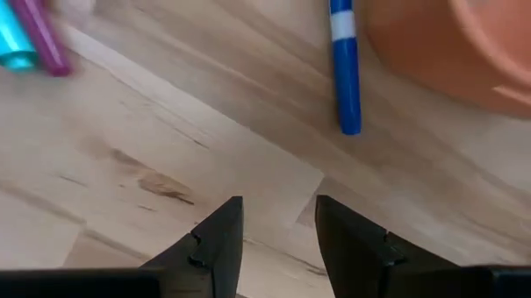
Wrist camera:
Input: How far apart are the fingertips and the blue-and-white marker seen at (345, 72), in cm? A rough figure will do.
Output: 8 centimetres
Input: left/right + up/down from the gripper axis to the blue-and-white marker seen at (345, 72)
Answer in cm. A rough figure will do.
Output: 3 centimetres to the right / 5 centimetres up
